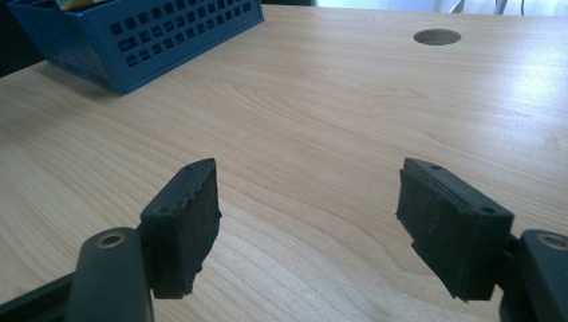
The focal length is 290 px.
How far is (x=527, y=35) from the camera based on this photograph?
0.310 metres

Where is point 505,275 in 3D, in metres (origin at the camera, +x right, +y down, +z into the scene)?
(0.051, 0.026, 0.066)

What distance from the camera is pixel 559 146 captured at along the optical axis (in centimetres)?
18.9

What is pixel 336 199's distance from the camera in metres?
0.184

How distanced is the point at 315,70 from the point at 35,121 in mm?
319

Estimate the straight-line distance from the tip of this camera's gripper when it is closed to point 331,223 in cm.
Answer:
6.9

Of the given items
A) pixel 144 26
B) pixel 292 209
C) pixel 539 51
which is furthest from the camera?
pixel 144 26

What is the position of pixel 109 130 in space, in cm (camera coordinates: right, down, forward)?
(-17.2, -2.9, 28.6)

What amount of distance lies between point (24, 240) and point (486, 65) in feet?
1.330

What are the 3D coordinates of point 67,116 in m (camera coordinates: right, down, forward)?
(-0.241, -0.050, 0.323)

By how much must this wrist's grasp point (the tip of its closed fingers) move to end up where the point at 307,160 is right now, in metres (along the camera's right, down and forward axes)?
(0.009, -0.007, 0.102)

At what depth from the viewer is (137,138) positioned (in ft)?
0.880

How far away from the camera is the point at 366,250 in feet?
0.510

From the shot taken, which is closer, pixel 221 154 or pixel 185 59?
pixel 221 154

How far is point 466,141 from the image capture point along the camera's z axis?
0.205 m

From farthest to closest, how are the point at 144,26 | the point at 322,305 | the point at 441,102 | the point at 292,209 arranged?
the point at 144,26
the point at 441,102
the point at 292,209
the point at 322,305

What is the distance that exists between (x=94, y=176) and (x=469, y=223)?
10.22 inches

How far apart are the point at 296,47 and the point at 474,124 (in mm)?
232

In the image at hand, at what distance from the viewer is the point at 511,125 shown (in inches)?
8.30

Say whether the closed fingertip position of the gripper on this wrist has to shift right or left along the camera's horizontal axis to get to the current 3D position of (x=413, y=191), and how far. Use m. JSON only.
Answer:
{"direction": "right", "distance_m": 0.032}

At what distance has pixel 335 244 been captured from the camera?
0.161m

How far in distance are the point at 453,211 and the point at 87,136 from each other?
31.9 centimetres

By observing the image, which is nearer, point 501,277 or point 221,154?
point 501,277

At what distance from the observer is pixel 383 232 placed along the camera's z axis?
6.38 inches

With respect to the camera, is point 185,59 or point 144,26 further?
point 185,59

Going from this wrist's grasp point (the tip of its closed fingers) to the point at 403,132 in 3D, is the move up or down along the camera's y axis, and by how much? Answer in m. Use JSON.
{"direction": "up", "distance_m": 0.028}

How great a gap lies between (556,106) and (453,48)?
12.4cm
